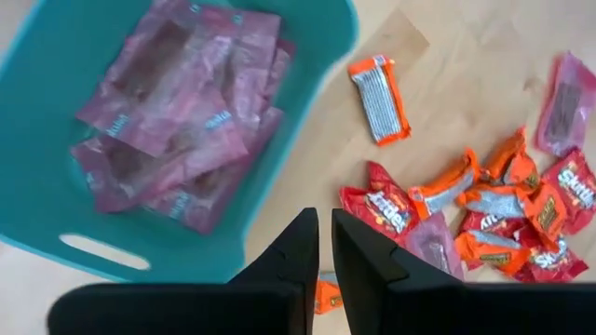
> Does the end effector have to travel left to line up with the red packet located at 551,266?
No.
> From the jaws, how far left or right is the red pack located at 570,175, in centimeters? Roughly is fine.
right: 29
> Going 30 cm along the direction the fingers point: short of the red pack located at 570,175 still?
No.
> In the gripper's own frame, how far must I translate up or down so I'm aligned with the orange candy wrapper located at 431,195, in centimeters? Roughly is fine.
down: 6
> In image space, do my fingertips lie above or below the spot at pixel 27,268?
Above.
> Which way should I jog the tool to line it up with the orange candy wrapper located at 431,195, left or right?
right
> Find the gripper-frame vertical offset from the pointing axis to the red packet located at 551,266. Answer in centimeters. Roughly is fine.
down: 15
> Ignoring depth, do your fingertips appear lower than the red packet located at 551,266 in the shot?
No.
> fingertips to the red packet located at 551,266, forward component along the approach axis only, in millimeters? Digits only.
163
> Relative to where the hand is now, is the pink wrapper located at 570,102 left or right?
right
